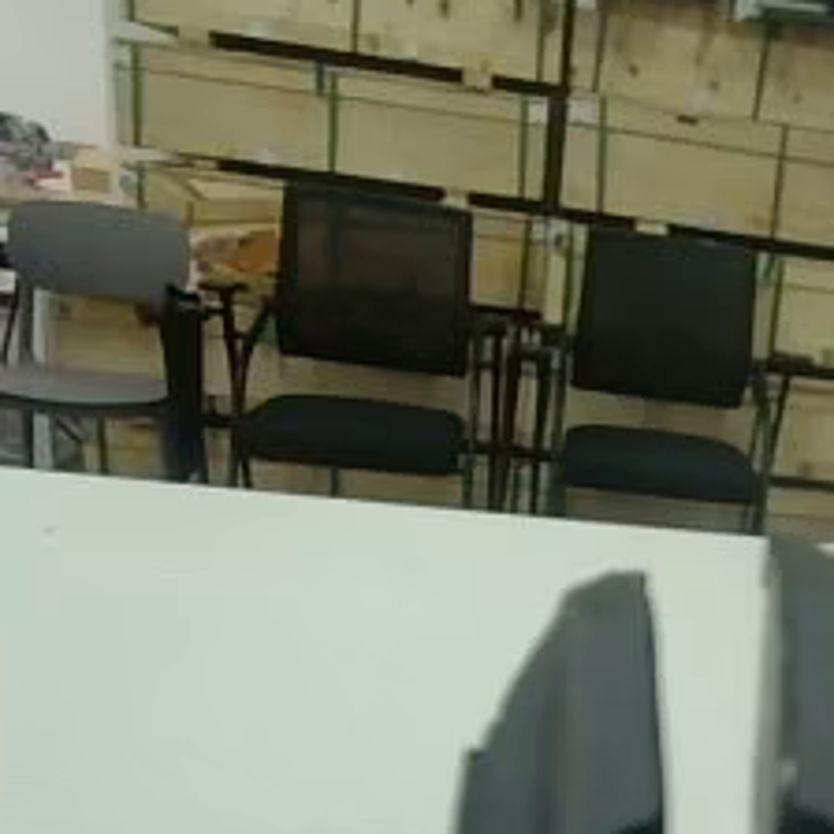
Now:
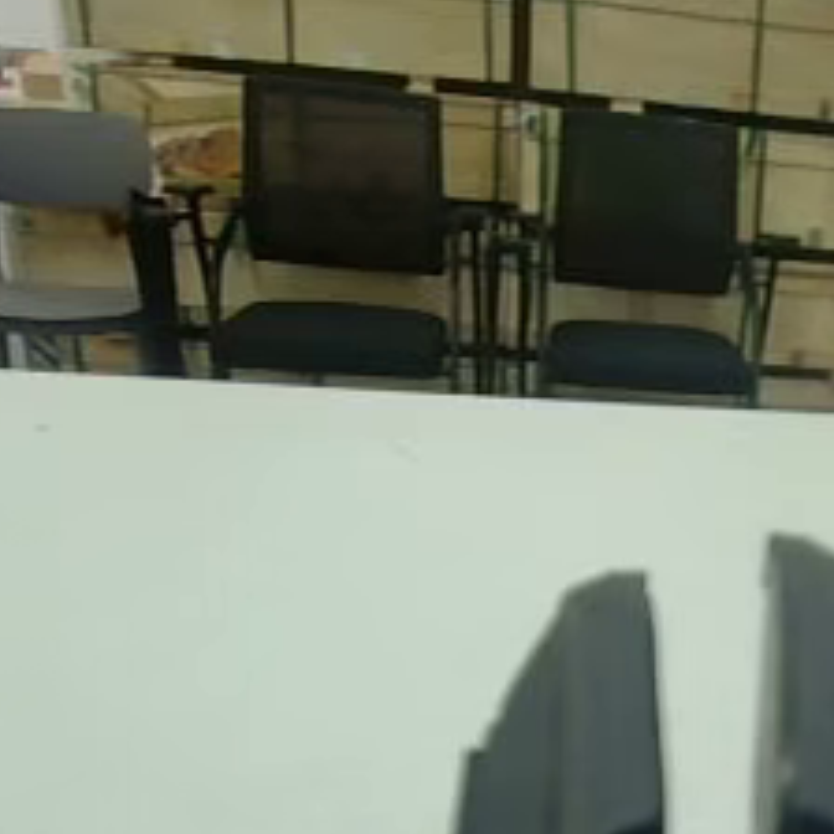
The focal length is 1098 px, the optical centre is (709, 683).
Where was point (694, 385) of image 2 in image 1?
[703, 492]
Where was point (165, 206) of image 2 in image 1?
[199, 301]
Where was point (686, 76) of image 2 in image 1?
[710, 202]
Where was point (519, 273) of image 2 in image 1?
[538, 378]
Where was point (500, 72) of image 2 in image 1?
[532, 190]
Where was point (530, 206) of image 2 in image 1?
[553, 316]
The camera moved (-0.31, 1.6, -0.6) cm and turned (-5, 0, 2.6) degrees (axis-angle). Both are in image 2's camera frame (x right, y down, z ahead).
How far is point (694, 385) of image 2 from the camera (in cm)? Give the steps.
Same point in image 1: (703, 492)
Lens distortion: small
With the camera's turn undone = (703, 492) rotated by (5, 0, -2.6) degrees = (692, 392)
Disparity in y = 392 - 385 = 7 px, too small to triangulate
Depth by eye: about 221.2 cm
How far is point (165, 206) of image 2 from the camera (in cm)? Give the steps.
Same point in image 1: (199, 301)
Lens distortion: small
With the camera's turn undone = (199, 301) rotated by (5, 0, -2.6) degrees = (162, 215)
Disparity in y = 215 - 206 = 9 px, too small to triangulate
Depth by eye: about 211.5 cm
